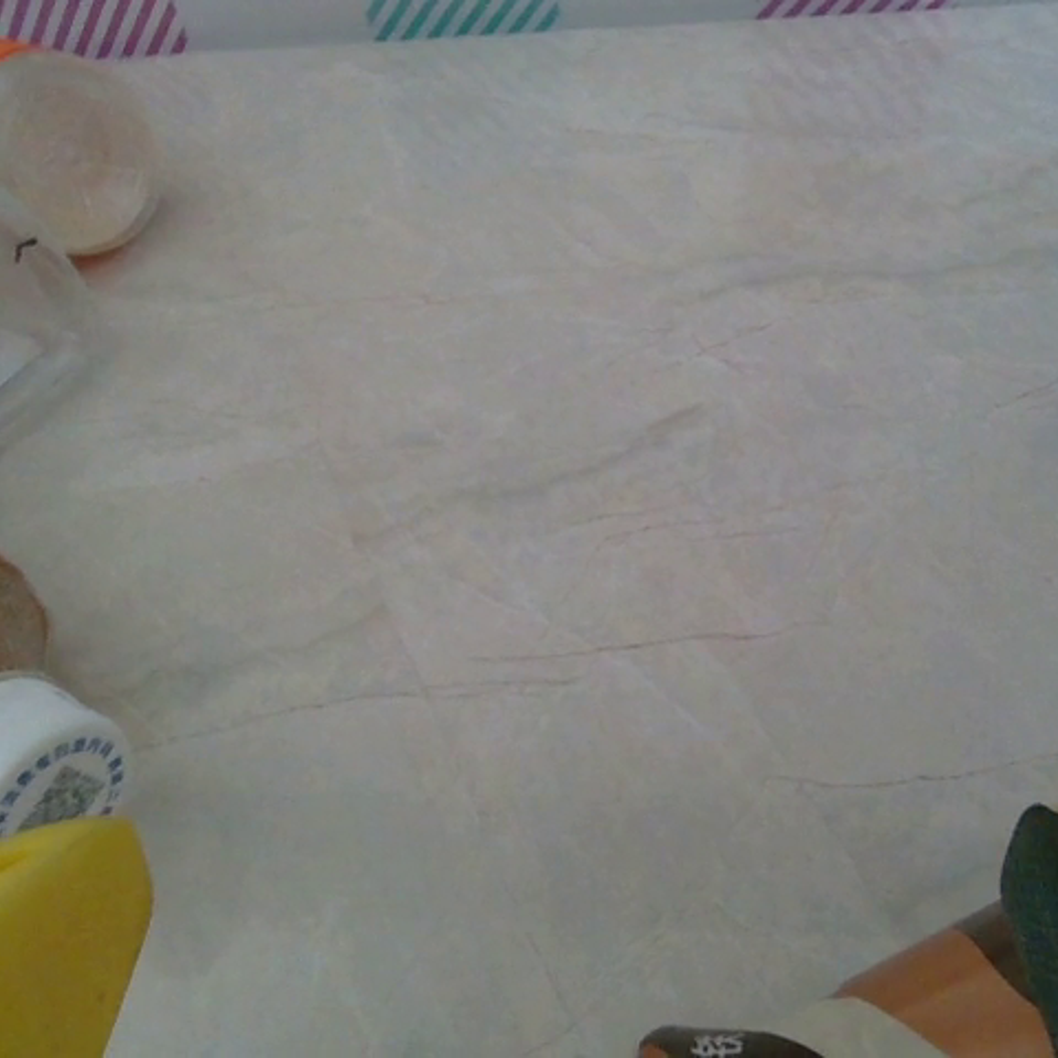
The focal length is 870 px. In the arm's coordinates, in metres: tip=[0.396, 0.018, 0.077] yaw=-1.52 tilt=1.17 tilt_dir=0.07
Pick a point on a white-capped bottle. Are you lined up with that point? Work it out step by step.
White-capped bottle: at (1, 761)
Spot straight below the gripper: (599, 1001)
Error right in the picture: about -0.087 m
Error up in the picture: about 0.023 m
Picture right, in the arm's axes = (cos(yaw), sin(yaw)) = (cos(-1.52), sin(-1.52)) = (0.051, -0.999)
Picture up, in the arm's axes = (-sin(yaw), cos(yaw)) = (0.999, 0.051)
Move = error right * picture right + error up * picture up = -0.087 * (0.051, -0.999) + 0.023 * (0.999, 0.051) = (0.019, 0.088) m
New position = tip + move = (0.396, 0.018) + (0.019, 0.088) = (0.415, 0.106) m
Distance to move = sqrt(0.019^2 + 0.088^2) = 0.090 m
Lined up (within 0.02 m)? 0.090 >= 0.02, so no
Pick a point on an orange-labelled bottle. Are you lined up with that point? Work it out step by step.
Orange-labelled bottle: at (23, 122)
Spot straight below the gripper: (599, 1001)
Error right in the picture: about -0.162 m
Error up in the picture: about 0.227 m
Picture right, in the arm's axes = (cos(yaw), sin(yaw)) = (cos(-1.52), sin(-1.52)) = (0.051, -0.999)
Picture up, in the arm's axes = (-sin(yaw), cos(yaw)) = (0.999, 0.051)
Move = error right * picture right + error up * picture up = -0.162 * (0.051, -0.999) + 0.227 * (0.999, 0.051) = (0.219, 0.173) m
New position = tip + move = (0.396, 0.018) + (0.219, 0.173) = (0.615, 0.191) m
Distance to move = sqrt(0.219^2 + 0.173^2) = 0.279 m
Lined up (within 0.02 m)? 0.279 >= 0.02, so no
